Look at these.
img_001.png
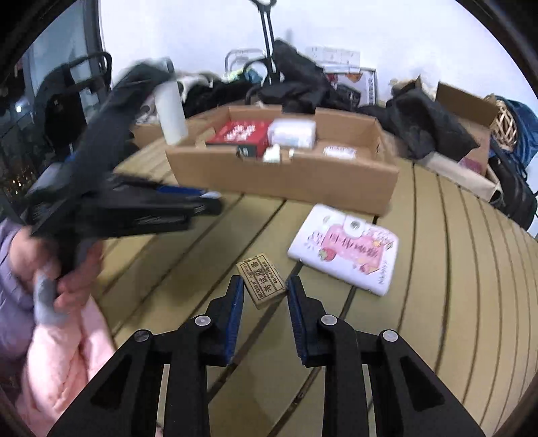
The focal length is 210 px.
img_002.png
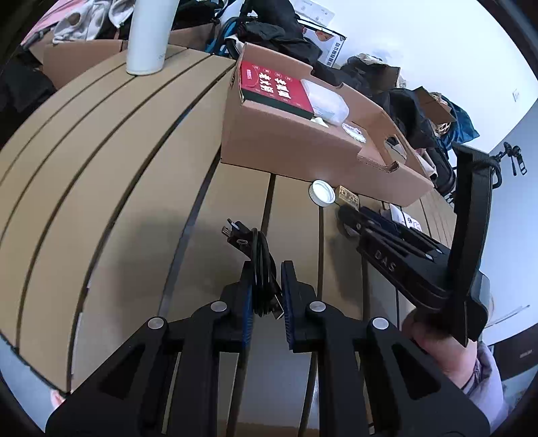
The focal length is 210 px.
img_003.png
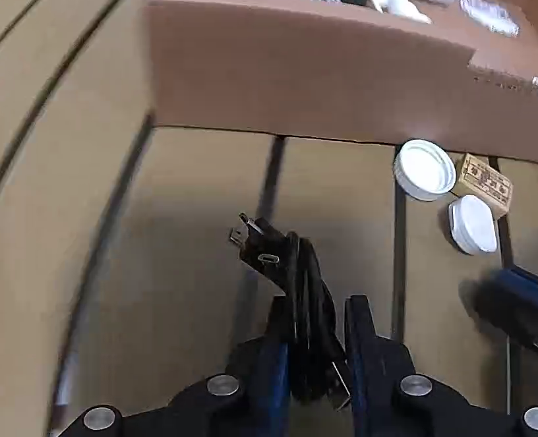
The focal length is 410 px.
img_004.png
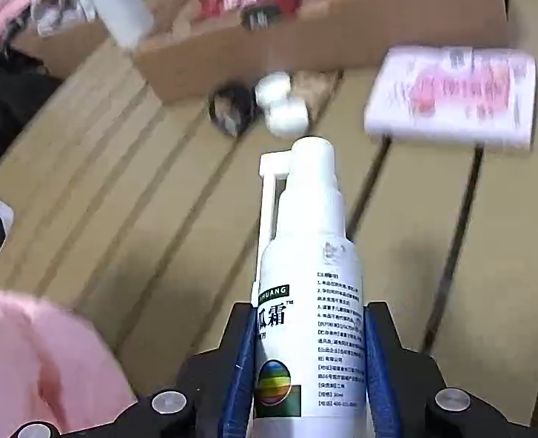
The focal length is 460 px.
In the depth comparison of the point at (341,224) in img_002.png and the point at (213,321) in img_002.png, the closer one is the point at (213,321) in img_002.png.
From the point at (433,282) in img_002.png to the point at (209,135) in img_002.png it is 226 millimetres.
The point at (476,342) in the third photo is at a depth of 146 millimetres.
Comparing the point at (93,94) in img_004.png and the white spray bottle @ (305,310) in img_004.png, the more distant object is the point at (93,94) in img_004.png.
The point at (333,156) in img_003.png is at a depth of 177 millimetres.
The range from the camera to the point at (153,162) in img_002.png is 156 millimetres.
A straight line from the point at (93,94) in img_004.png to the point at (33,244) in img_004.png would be 225 millimetres long.
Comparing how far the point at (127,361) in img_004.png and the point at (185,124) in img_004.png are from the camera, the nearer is the point at (127,361) in img_004.png.
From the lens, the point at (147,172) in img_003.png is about 158 millimetres away.
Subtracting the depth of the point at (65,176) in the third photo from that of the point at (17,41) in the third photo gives 29 millimetres.
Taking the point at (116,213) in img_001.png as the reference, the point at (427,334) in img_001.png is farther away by 43 millimetres.
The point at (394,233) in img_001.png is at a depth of 213 millimetres.
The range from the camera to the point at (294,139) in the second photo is 164 millimetres.
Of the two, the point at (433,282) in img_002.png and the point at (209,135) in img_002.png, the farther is the point at (209,135) in img_002.png.
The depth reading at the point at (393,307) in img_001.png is 154 millimetres.
